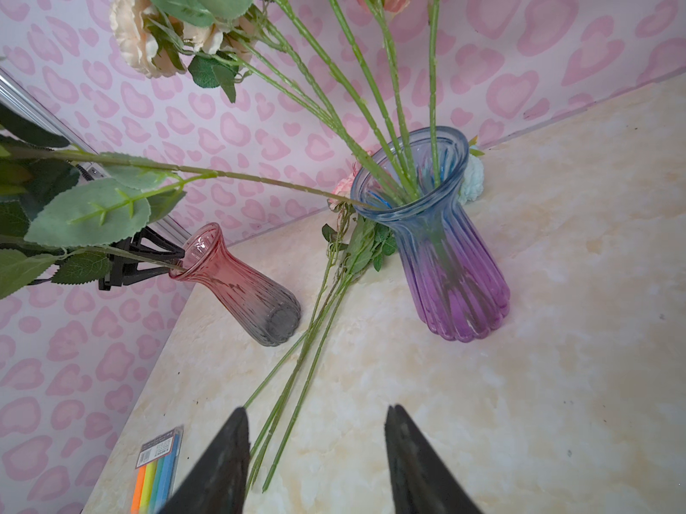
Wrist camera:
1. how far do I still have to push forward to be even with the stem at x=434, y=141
Around 20.5 cm forward.
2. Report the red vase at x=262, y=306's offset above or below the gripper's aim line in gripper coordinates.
It's 19.2 cm down in the gripper's frame.
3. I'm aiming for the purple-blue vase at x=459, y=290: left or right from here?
I'm going with right.
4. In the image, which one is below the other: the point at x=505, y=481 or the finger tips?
In the image, the point at x=505, y=481 is below the finger tips.
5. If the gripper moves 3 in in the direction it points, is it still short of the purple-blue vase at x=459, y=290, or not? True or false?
True.
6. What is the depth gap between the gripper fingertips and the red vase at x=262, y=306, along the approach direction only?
Approximately 32.9 cm.
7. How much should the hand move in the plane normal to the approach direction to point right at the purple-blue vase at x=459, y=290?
Move 14.9 cm right and 7.1 cm down.
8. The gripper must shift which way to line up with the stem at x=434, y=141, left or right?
I'd say right.
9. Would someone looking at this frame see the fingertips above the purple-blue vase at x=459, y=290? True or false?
False.
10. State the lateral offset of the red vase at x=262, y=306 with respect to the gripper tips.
8.3 cm left, more or less.
